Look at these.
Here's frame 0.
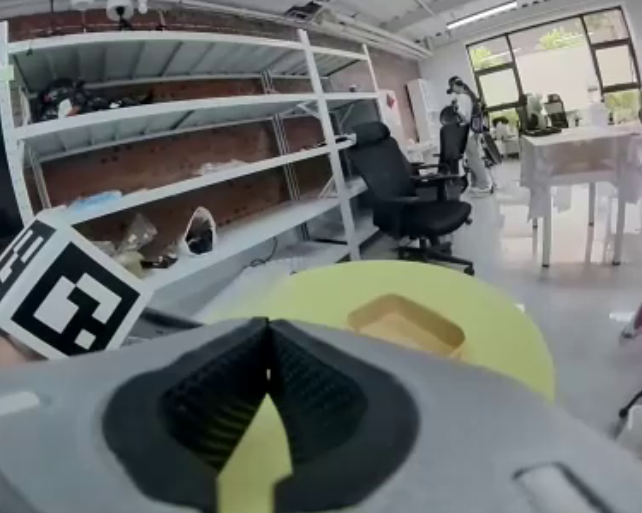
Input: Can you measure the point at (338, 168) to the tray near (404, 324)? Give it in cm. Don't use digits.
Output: One hundred seventy-six centimetres
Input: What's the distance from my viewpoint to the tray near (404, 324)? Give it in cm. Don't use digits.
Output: Forty-six centimetres
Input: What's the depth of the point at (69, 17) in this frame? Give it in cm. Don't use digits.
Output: Seventy-six centimetres
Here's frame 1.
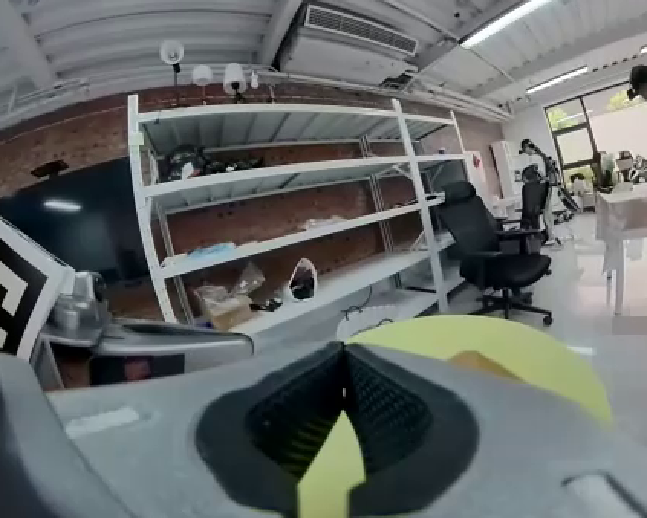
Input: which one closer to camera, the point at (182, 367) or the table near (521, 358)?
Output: The point at (182, 367)
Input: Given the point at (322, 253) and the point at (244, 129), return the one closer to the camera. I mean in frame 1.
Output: The point at (244, 129)
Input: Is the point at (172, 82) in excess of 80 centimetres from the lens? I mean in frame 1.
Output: Yes
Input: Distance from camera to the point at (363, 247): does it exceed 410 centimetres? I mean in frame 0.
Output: No
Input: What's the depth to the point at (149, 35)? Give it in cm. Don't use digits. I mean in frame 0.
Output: Eighty-one centimetres
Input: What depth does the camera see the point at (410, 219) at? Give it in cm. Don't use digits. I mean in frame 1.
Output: Two hundred seventy-three centimetres
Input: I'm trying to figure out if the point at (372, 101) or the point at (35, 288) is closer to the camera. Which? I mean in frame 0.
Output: The point at (35, 288)
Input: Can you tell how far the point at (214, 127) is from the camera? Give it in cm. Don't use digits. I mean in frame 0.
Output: One hundred eighty-two centimetres
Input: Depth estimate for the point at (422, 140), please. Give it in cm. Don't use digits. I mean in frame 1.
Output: Two hundred eighty-one centimetres
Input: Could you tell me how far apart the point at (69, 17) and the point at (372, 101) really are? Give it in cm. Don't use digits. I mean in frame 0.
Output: Two hundred ninety-seven centimetres
